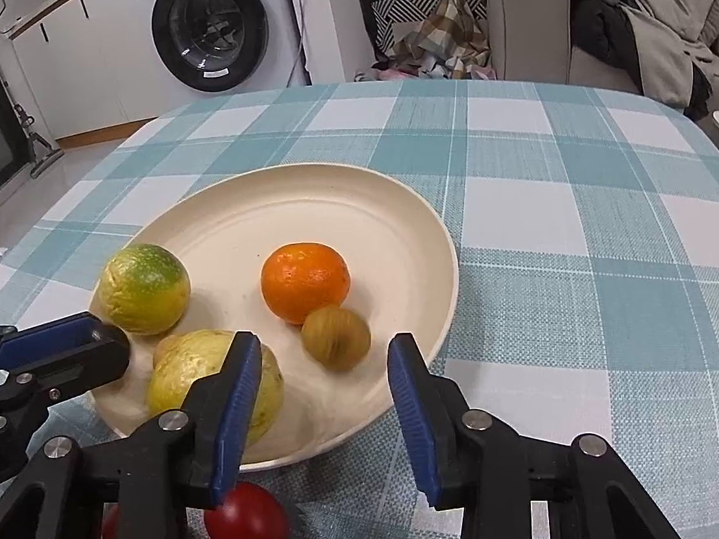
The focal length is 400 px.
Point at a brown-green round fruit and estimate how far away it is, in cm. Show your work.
Position in the image: (335, 336)
Opposite edges: (312, 311), (361, 361)
Size in the image = √((361 − 312)² + (361 − 311)²) = 70 px
True size ≈ 2.9 cm
Depth = focal length × true size ÷ size in the image = 400 × 2.9 ÷ 70 = 16.6 cm
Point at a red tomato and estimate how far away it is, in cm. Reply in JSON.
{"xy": [248, 527], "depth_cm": 10.4}
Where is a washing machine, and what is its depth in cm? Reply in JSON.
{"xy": [213, 11], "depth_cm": 134.5}
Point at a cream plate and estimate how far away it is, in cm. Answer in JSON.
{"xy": [393, 242], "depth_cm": 21.6}
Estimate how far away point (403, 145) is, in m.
0.312
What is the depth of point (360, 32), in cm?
143.3
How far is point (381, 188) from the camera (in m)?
0.230
